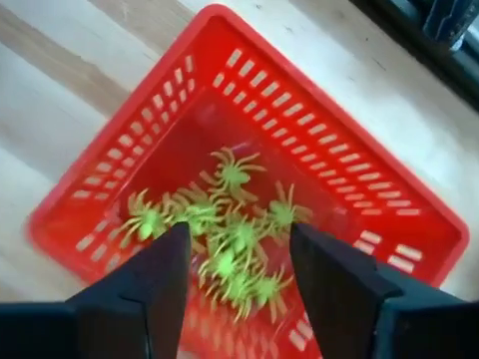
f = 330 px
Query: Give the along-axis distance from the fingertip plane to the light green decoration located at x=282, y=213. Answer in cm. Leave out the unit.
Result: 7.0
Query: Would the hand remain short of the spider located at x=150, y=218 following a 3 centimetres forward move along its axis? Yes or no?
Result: Yes.
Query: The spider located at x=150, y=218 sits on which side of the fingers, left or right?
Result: left
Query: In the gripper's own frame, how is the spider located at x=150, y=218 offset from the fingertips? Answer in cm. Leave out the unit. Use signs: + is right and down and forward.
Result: [-4.5, 2.3, 5.6]
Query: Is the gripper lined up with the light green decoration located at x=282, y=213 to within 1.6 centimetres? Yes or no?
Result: No.
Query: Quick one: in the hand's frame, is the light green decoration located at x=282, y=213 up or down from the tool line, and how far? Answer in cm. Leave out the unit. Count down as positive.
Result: 2.7
